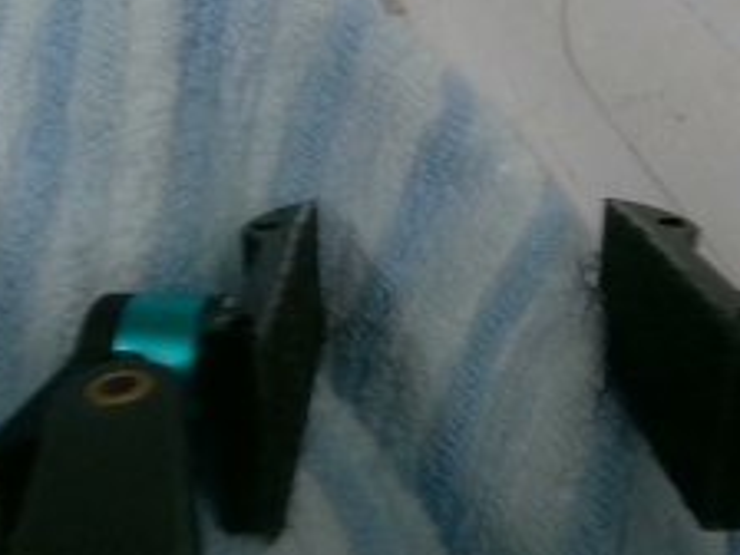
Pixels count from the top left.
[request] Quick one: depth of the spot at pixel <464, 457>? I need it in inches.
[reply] 3.4 inches
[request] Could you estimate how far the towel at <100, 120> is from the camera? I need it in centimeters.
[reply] 11.4 centimeters
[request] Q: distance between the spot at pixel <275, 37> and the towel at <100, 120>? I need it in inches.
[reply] 1.2 inches
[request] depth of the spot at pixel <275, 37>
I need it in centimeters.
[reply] 11.7 centimeters
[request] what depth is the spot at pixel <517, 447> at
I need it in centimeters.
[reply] 8.6 centimeters
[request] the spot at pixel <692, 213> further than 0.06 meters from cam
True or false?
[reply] true
